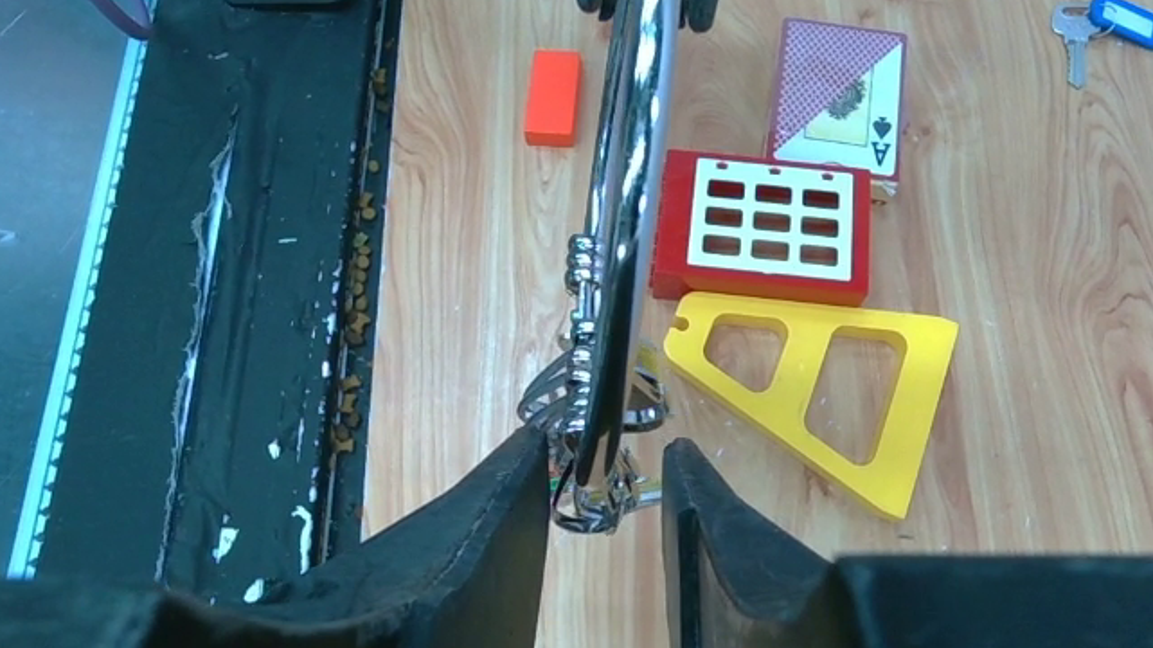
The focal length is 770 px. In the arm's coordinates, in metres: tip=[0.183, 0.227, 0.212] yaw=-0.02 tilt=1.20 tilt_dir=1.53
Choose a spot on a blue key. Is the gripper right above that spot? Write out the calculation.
Blue key: pixel (1116, 15)
Spot straight below the gripper: (601, 544)
Offset right in the image ≈ 0.278 m
Offset up in the image ≈ 0.280 m
Image right, in the arm's axes = (cos(yaw), sin(yaw)) = (cos(-0.02), sin(-0.02)) = (1.000, -0.020)
Image up, in the arm's axes = (-sin(yaw), cos(yaw)) = (0.020, 1.000)
Move = offset right × image right + offset up × image up = 0.278 × (1.000, -0.020) + 0.280 × (0.020, 1.000) = (0.284, 0.274) m
Target = tip + move = (0.183, 0.227) + (0.284, 0.274) = (0.467, 0.501) m
Length of the move = √(0.284² + 0.274²) = 0.395 m
Lined up (within 0.02 m)? 0.395 ≥ 0.02, so no
